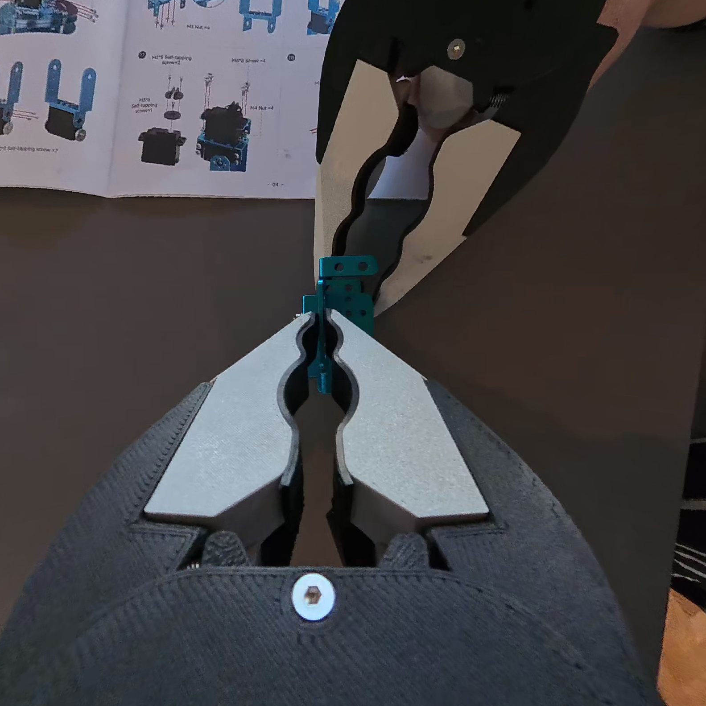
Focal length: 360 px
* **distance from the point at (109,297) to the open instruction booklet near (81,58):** 15.5 centimeters
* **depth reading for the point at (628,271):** 21.7 centimeters
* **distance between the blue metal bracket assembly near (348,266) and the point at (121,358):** 14.9 centimeters
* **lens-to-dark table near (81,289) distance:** 20.6 centimeters
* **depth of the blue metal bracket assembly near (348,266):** 15.4 centimeters
